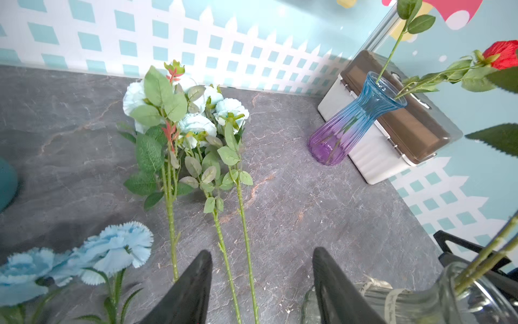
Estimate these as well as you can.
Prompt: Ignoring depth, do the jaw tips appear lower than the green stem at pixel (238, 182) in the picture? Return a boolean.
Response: True

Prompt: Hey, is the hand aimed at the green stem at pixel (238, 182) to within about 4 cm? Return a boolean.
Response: False

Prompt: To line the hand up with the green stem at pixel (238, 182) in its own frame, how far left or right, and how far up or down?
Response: Left by 4.1 cm; down by 9.6 cm

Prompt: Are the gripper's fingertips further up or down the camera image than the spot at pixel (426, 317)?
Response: Up

